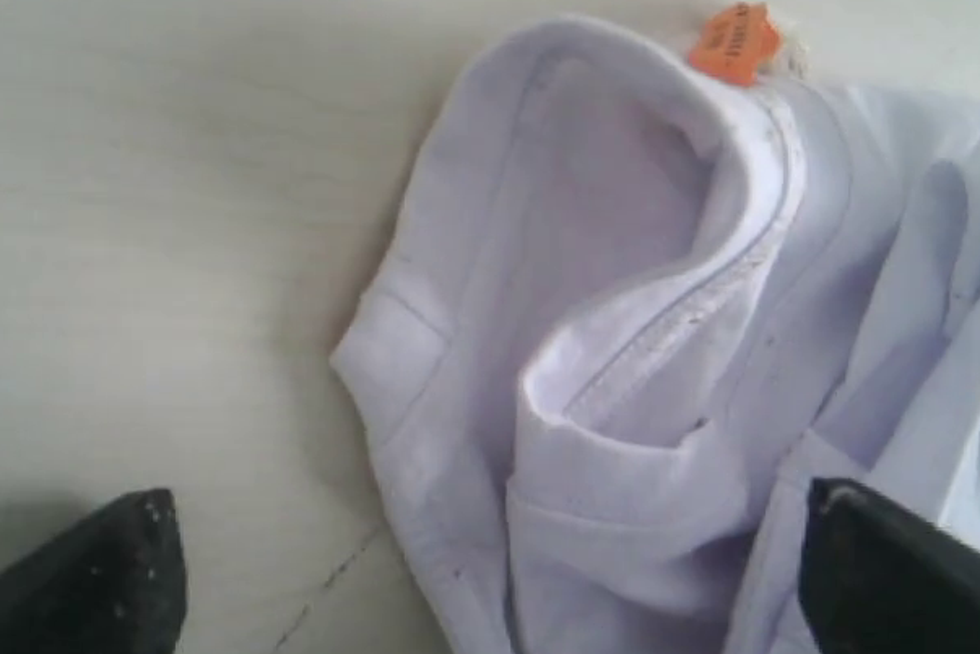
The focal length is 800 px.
Relative to my fingertips, how far to the side is the orange neck tag (cm)? Say it as you would aloud. Right: five centimetres.
How far left or right should I steer the arm to line up with the white cloth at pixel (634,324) (cm)? Say it as you would aloud. Right: three centimetres.
How far does the hand need to go straight ahead to be even with the white cloth (cm)? Say it as you would aloud. Four centimetres.
If we only count the gripper's forward direction, how far is the orange neck tag from the fingertips (cm)? Say it as you would aloud. Eight centimetres.
